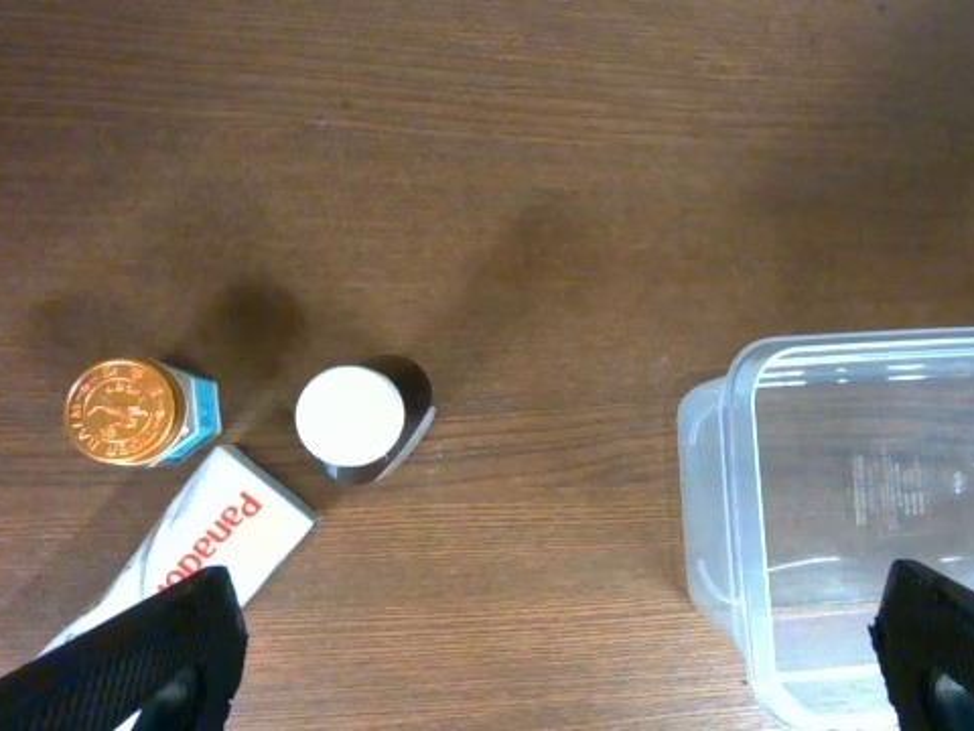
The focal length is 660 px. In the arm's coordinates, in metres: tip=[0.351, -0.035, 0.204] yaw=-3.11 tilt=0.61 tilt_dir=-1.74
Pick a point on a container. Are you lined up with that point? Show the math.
Container: pixel (143, 407)
Going straight down, the gripper lands at: (499, 500)
Offset right in the image ≈ -0.133 m
Offset up in the image ≈ 0.036 m
Image right, in the arm's axes = (cos(yaw), sin(yaw)) = (cos(-3.11), sin(-3.11)) = (-1.000, -0.032)
Image up, in the arm's axes = (-sin(yaw), cos(yaw)) = (0.032, -1.000)
Move = offset right × image right + offset up × image up = -0.133 × (-1.000, -0.032) + 0.036 × (0.032, -1.000) = (0.134, -0.032) m
Goal = tip + move = (0.351, -0.035) + (0.134, -0.032) = (0.485, -0.067) m
Length of the move = √(0.134² + (-0.032)²) = 0.138 m
Lined up (within 0.02 m)? 0.138 ≥ 0.02, so no
